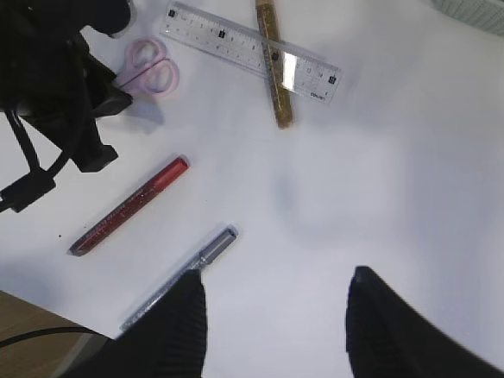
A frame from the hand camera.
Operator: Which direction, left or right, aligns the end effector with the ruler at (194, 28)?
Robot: left
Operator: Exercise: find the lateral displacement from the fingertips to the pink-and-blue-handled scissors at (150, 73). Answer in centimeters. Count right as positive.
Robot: -10.0
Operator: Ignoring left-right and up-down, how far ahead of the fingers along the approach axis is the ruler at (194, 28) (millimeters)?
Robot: 282
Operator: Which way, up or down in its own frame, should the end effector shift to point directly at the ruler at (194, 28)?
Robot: up
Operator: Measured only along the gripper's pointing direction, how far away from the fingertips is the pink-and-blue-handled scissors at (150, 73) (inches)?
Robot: 10.8
